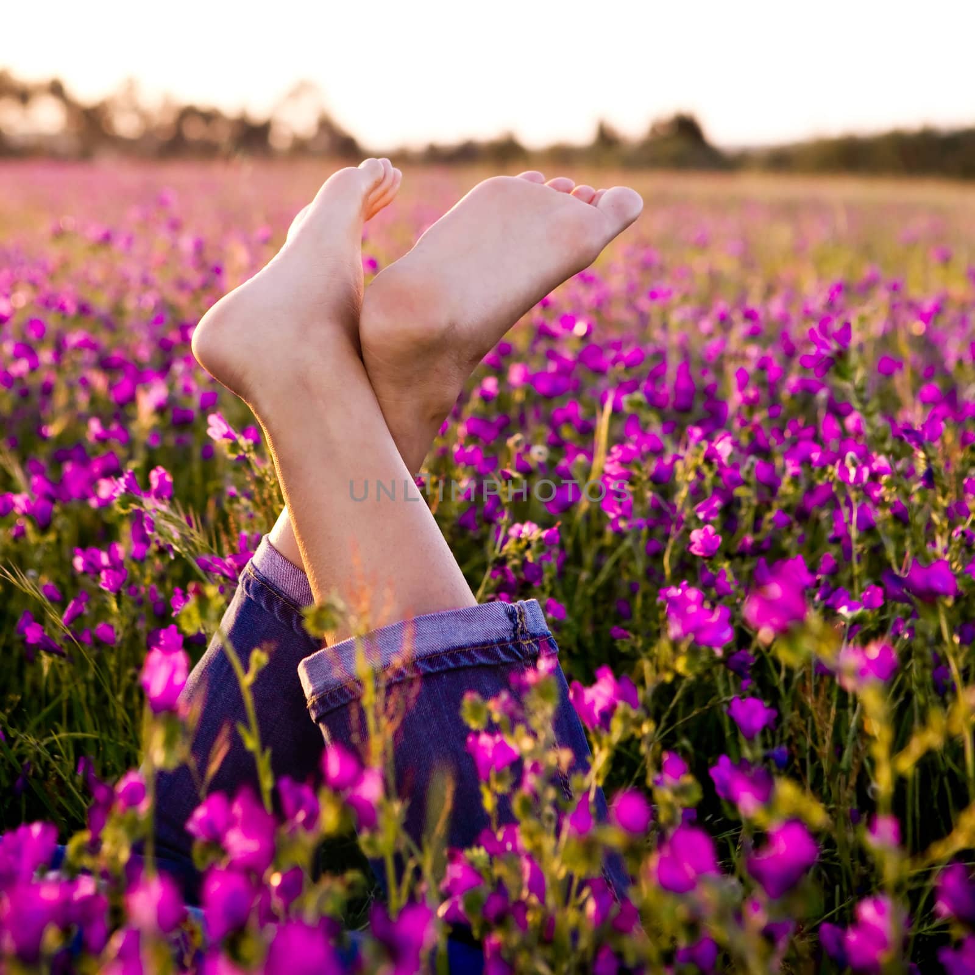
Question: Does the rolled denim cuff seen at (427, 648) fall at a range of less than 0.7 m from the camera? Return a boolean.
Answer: False

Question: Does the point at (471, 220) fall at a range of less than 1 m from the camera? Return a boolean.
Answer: False

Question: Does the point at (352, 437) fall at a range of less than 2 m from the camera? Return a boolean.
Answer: True

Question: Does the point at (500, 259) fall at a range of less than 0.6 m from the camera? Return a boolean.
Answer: False

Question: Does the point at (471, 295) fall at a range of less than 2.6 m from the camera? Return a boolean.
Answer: True

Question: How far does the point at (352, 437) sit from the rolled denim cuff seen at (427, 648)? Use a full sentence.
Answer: In the real scene, the rolled denim cuff seen at (427, 648) and the point at (352, 437) are separated by 183 mm, point to point.

